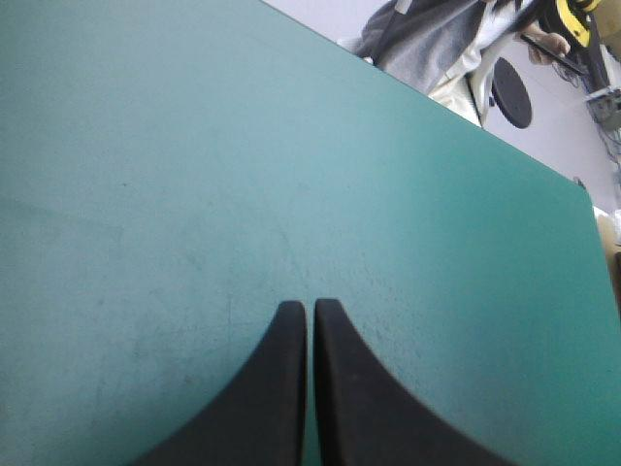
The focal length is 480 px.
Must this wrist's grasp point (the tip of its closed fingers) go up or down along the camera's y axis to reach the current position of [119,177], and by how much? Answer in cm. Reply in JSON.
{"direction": "up", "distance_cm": 5.4}

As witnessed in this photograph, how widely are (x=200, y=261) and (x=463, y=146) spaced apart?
0.473m

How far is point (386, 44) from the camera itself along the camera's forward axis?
3.520 ft

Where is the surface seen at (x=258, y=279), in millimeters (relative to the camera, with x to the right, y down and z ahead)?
(-39, 57, 392)

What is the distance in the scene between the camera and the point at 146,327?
32.1cm

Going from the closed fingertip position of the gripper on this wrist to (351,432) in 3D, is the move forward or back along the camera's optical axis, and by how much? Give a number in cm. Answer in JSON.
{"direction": "back", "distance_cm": 5.5}

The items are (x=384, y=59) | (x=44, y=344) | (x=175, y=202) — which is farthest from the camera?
(x=384, y=59)

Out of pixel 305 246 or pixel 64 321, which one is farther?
pixel 305 246

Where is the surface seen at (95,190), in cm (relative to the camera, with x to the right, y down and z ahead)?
(-14.3, -1.2, 32.7)

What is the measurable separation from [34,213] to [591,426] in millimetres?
777

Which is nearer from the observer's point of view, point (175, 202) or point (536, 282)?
point (175, 202)

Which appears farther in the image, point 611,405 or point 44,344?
point 611,405

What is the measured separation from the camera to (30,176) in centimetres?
30.4

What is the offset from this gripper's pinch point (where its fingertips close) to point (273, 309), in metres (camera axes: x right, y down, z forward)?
(-0.029, 0.051, 0.273)

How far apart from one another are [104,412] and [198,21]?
1.072 ft

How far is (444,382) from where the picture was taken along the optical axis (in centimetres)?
51.1

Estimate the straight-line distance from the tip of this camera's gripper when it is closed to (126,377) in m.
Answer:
0.229

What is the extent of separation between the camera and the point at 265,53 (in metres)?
0.480

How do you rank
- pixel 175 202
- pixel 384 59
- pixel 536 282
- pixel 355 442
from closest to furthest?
pixel 355 442 → pixel 175 202 → pixel 536 282 → pixel 384 59

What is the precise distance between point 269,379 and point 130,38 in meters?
0.370

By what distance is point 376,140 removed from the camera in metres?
0.561

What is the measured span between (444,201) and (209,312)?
375 mm

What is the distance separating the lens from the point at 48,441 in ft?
0.875

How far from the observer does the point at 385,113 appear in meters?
0.590

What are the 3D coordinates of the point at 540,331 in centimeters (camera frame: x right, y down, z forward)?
(33.2, 17.4, 68.8)

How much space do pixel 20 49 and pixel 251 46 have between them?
0.208 m

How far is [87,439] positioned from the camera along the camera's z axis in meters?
0.279
